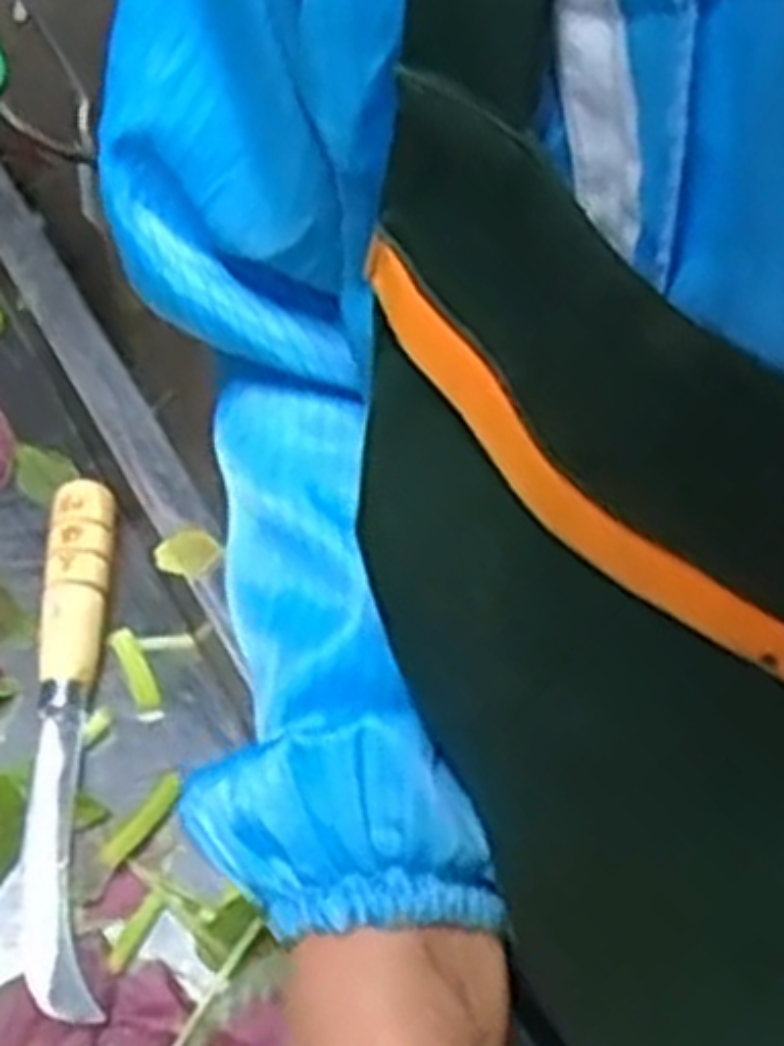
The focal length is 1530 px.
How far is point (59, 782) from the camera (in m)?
0.550
